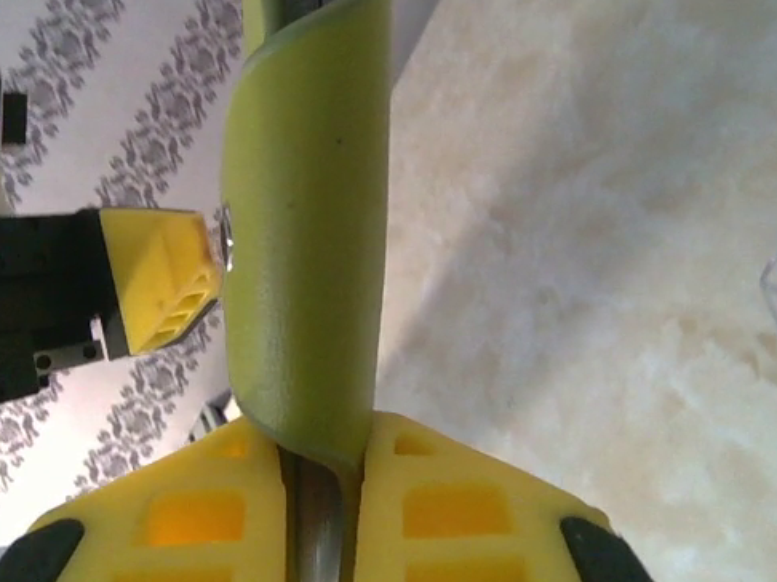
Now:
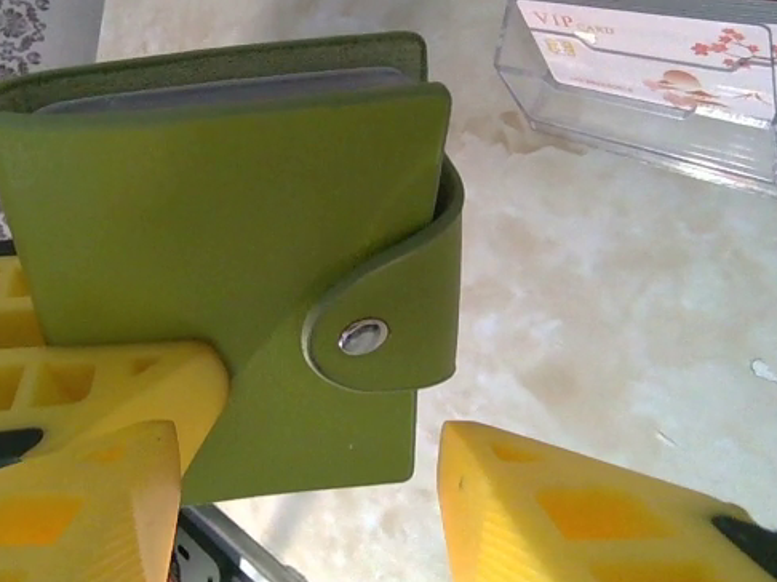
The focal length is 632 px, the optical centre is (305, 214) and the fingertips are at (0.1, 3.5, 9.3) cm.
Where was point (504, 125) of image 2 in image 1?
[758, 346]
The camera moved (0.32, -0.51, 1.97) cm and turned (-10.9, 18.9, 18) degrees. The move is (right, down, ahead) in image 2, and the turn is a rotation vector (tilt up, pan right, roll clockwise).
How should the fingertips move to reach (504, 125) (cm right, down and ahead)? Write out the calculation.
Same point in image 1: (758, 346)
Lens distortion: small, but there's too little parallax to triangulate reliably
Estimated depth ~ 30.0 cm
Right of the camera = (x - centre x) * depth / focal length = (504 - 305) * 30.0 / 632 = 9.4 cm
Down from the camera = (y - centre y) * depth / focal length = (125 - 214) * 30.0 / 632 = -4.2 cm
From the fingertips = (right, down, depth) - fingertips = (9.4, -4.2, 30.0) - (0.1, 3.5, 9.3) = (9.3, -7.7, 20.7) cm
Between the fingers? no
